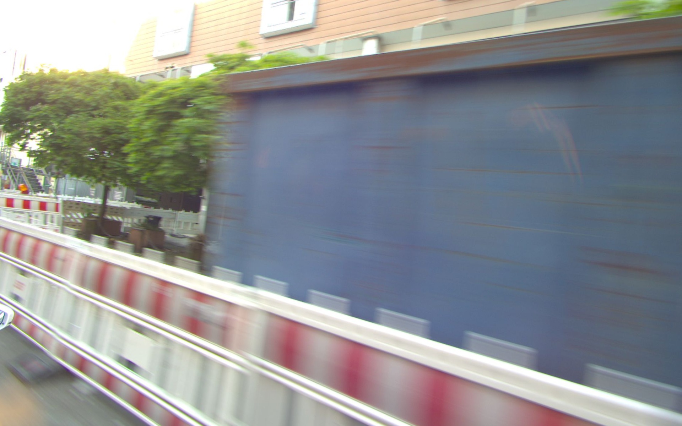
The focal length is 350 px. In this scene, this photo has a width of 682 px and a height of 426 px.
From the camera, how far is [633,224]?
1142 millimetres

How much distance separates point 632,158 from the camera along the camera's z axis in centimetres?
112

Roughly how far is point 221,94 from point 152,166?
581 centimetres

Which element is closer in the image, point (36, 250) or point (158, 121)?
point (36, 250)

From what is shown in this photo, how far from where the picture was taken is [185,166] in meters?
5.72

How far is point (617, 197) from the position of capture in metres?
1.16

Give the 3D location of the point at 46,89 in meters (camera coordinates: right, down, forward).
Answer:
(-7.86, -3.40, 9.32)

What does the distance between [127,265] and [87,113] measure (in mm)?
4841

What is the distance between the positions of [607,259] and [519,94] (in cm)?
68

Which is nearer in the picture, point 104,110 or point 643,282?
point 643,282

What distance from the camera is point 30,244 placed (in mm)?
3590

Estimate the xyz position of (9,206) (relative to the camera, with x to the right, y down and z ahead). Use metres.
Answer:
(-9.30, -0.43, 9.79)

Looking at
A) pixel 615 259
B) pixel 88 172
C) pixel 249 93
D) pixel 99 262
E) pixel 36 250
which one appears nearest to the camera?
pixel 615 259

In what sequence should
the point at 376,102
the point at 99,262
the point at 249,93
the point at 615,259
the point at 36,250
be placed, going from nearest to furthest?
the point at 615,259 → the point at 376,102 → the point at 249,93 → the point at 36,250 → the point at 99,262

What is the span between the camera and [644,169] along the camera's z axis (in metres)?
1.12

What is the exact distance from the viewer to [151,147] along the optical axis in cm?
655

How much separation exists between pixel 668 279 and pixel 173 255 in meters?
10.5

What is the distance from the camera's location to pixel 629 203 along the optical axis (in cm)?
117

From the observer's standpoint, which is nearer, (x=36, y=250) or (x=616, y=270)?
(x=616, y=270)

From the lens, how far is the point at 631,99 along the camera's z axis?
110cm

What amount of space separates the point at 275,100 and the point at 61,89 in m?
10.9

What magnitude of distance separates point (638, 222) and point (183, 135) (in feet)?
18.6

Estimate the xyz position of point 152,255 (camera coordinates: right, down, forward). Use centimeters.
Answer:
(-515, 86, 950)
